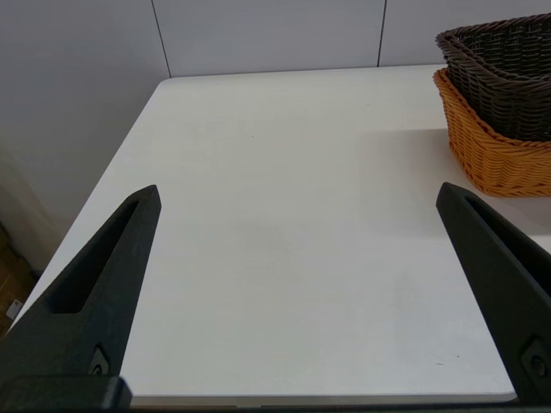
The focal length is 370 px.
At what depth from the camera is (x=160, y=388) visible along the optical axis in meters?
0.271

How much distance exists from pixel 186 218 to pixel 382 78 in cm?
46.0

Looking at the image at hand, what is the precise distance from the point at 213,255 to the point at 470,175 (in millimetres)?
300

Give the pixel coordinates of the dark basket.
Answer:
(540, 74)

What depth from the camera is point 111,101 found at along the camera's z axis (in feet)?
2.450

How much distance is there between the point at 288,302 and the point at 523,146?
10.10 inches

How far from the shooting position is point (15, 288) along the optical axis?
1.064m

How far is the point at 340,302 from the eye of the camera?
0.320m

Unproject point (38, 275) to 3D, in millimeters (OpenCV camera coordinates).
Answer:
(-748, 216, 1158)

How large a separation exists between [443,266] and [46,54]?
2.467 feet

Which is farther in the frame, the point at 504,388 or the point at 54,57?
the point at 54,57

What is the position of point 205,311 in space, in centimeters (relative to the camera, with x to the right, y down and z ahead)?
(-6.1, 9.1, 32.0)

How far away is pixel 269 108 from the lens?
59.7 centimetres

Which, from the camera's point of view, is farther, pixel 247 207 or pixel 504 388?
pixel 247 207

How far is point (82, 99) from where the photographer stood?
2.434 ft

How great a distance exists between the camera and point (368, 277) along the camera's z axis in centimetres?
33.9

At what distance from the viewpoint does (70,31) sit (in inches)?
25.81

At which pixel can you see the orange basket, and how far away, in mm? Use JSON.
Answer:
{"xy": [530, 164], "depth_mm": 347}

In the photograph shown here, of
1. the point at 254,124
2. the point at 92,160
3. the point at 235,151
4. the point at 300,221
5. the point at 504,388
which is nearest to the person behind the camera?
the point at 504,388
